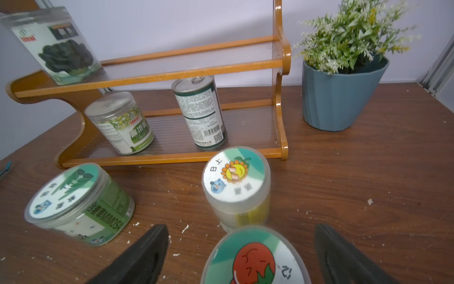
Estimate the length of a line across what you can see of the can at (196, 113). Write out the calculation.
True span ≈ 6.8 cm
Opposite edges: (184, 117), (220, 108)
Span in the image = sqrt((220 - 184)^2 + (117 - 108)^2) = 37 px
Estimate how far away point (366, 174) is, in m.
0.27
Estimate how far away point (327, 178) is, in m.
0.27
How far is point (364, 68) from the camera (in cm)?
26.8
